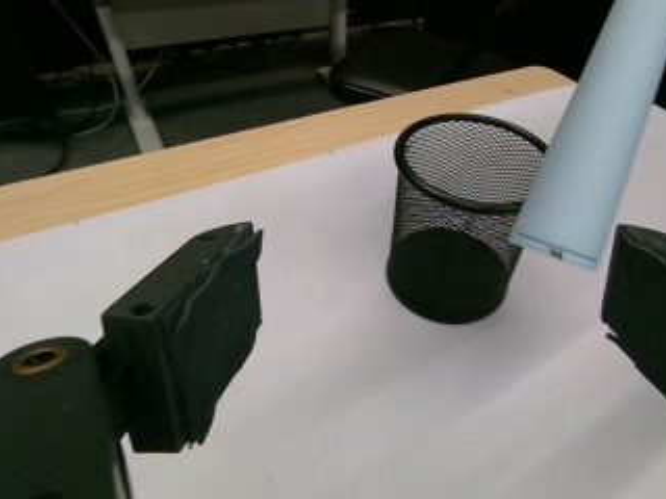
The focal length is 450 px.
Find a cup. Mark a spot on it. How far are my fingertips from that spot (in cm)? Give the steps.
Where the fingertips would meet: at (444, 275), depth ≈ 11.2 cm
Cup: at (463, 221), depth ≈ 22.3 cm
Ahead = object depth - fingertip depth = 22.3 - 11.2 = 11.1 cm
Right of the fingertips ≈ 2.0 cm
Down from the fingertips ≈ -2.0 cm
Straight-line distance = √(ahead² + right² + down²) = √(11.1² + 2.0² + (-2.0)²) = 11.5 cm
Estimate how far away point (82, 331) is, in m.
0.253
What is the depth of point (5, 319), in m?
0.252
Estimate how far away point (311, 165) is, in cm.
38.8
